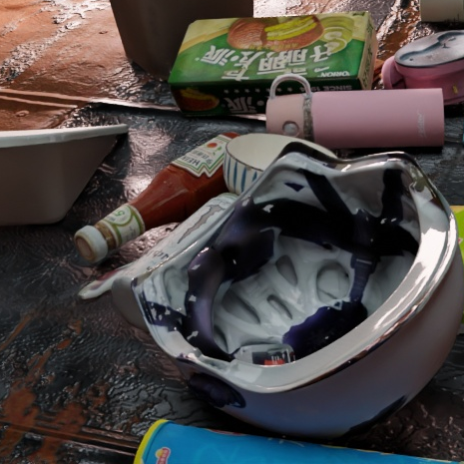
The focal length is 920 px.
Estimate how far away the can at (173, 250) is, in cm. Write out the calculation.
Edge pixels: (229, 192), (134, 326)
True size across the line of sight ~ 14.9 cm
Size in pixels = sqrt((229 - 134)**2 + (326 - 192)**2) = 164 px
Depth = focal length * true size / size in pixels = 920 * 14.9 / 164 = 83.6 cm
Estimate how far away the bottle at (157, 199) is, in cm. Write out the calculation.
Edge pixels: (75, 246), (238, 133)
True size across the line of sight ~ 19.8 cm
Size in pixels = sqrt((238 - 75)**2 + (246 - 133)**2) = 198 px
Depth = focal length * true size / size in pixels = 920 * 19.8 / 198 = 92.0 cm
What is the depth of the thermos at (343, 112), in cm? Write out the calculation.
Edge pixels: (266, 106), (444, 124)
True size across the line of sight ~ 20.2 cm
Size in pixels = sqrt((444 - 266)**2 + (124 - 106)**2) = 179 px
Depth = focal length * true size / size in pixels = 920 * 20.2 / 179 = 103.8 cm
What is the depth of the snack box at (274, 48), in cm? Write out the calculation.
Edge pixels: (171, 68), (376, 57)
True size across the line of sight ~ 25.0 cm
Size in pixels = sqrt((376 - 171)**2 + (68 - 57)**2) = 205 px
Depth = focal length * true size / size in pixels = 920 * 25.0 / 205 = 112.2 cm
